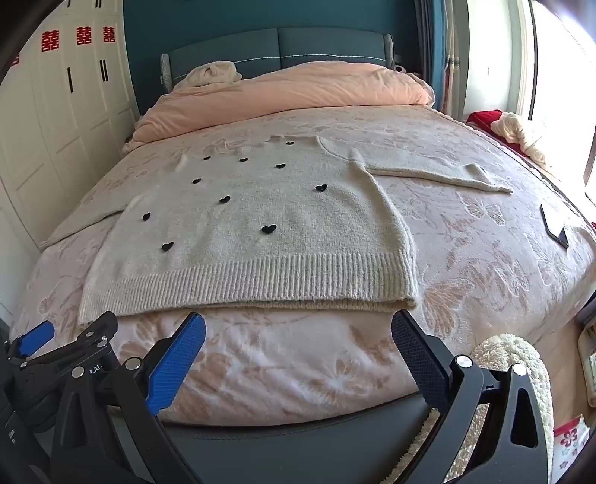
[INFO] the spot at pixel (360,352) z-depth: 8 inches
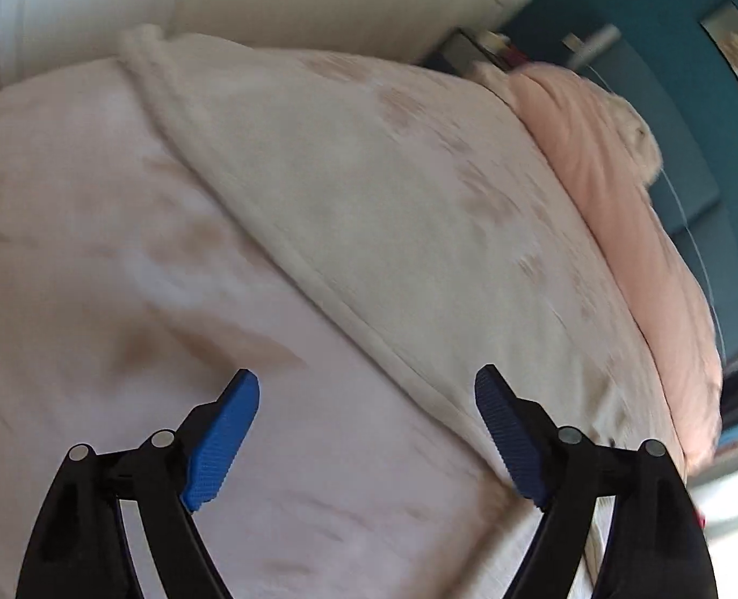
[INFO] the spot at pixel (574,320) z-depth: 14 inches
